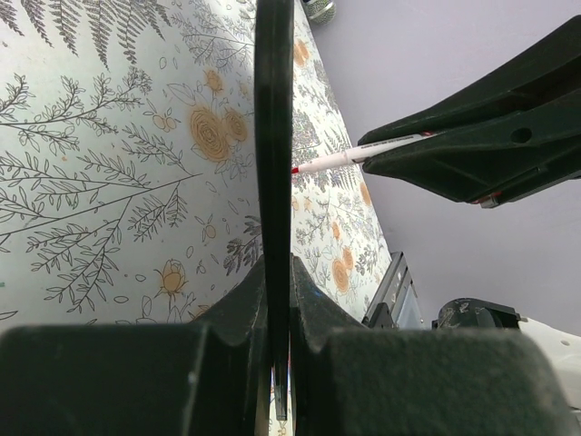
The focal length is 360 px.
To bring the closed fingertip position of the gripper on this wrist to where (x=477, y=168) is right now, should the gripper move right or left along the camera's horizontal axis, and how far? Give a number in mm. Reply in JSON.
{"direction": "right", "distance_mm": 115}

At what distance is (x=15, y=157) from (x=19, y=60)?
1.90 inches

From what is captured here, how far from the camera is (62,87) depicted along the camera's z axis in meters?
0.173

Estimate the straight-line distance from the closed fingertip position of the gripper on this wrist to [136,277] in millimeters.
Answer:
80

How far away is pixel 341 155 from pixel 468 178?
0.262ft

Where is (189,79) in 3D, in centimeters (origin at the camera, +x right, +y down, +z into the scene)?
(-7.0, -10.5, 26.2)

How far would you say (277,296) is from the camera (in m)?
0.085

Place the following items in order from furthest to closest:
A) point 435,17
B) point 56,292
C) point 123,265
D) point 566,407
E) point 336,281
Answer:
point 435,17 > point 336,281 > point 123,265 > point 56,292 > point 566,407

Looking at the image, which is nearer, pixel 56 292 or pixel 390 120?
pixel 56 292

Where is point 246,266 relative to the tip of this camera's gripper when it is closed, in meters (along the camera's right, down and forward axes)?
(-0.025, 0.015, 0.110)

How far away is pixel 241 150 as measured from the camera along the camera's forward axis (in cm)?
29.7

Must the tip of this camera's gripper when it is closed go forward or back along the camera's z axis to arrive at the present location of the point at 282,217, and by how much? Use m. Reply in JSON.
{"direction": "back", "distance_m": 0.080}

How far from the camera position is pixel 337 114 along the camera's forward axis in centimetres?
56.9

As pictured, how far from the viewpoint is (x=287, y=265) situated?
79 mm

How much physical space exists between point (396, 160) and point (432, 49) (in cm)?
45.7

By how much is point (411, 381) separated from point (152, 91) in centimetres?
23.7

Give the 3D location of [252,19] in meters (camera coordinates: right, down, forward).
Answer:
(-0.034, -0.223, 0.391)

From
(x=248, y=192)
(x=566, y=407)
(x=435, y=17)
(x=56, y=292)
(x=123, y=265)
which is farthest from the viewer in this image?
(x=435, y=17)

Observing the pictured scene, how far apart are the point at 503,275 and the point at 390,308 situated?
0.746ft

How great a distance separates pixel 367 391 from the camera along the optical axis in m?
0.032

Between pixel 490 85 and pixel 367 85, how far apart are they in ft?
1.464

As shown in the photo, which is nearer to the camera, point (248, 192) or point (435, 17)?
point (248, 192)

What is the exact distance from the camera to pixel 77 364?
0.031m

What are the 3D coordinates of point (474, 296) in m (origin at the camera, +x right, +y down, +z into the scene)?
(0.339, 0.133, 0.627)

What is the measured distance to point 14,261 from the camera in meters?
0.136

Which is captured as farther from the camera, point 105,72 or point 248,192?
point 248,192

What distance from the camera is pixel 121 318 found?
0.167 meters
